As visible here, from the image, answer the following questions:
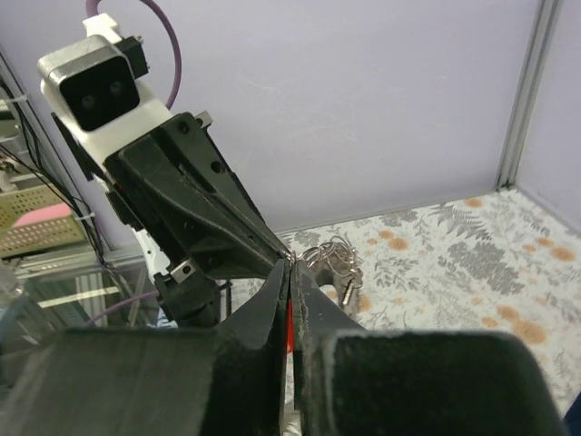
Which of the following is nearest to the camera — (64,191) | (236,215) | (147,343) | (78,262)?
(147,343)

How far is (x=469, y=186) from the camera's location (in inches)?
36.02

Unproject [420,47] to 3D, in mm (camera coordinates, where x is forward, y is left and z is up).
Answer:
(704, -254, 348)

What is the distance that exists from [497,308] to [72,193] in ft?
2.804

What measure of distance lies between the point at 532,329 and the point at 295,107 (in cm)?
57.9

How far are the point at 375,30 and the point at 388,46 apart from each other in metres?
0.043

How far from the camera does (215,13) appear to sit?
0.622 m

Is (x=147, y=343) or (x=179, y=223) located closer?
(x=147, y=343)

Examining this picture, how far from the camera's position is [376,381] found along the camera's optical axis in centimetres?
3.1

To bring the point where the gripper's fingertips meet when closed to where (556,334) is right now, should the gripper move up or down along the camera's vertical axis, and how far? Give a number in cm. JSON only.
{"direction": "down", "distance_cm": 15.4}

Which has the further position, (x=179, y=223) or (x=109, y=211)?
(x=109, y=211)

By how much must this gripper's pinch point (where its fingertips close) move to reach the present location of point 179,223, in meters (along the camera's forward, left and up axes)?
(0.077, 0.072, 0.017)

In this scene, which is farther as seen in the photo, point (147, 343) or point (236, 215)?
point (236, 215)

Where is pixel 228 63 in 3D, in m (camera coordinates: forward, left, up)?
(0.670, 0.124, 0.301)

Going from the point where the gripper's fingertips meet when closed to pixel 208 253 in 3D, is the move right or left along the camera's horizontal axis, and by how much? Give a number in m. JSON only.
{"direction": "left", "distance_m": 0.056}

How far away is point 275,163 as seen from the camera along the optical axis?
0.799 m

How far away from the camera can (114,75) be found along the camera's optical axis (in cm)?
20.1

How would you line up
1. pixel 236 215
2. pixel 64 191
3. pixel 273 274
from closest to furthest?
pixel 273 274
pixel 236 215
pixel 64 191

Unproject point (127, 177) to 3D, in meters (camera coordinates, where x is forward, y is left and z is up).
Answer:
(0.213, 0.100, 0.027)

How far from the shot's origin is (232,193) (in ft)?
0.700

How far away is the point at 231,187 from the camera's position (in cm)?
21.6

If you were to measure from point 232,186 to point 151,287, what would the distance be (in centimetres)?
66.0

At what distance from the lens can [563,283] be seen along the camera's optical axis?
2.014ft

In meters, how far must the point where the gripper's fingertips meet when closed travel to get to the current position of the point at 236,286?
0.582

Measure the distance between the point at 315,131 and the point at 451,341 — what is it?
767 millimetres

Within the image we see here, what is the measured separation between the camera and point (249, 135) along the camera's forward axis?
0.755 metres

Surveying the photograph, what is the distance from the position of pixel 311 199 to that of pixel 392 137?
0.235 meters
